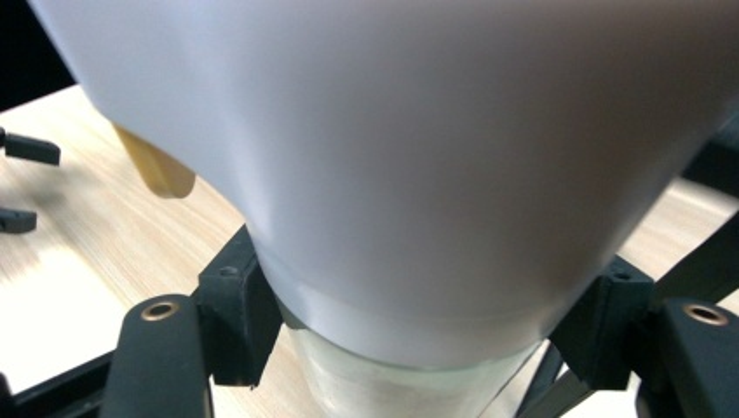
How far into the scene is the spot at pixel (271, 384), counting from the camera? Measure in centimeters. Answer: 26.3 centimeters
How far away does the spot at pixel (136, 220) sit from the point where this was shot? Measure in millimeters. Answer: 374 millimeters
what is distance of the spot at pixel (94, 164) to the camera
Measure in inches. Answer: 17.1 inches
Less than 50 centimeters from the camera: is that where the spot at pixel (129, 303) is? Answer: Yes
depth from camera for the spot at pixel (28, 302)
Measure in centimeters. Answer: 31.1 centimeters
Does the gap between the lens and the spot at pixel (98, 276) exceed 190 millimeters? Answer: Yes
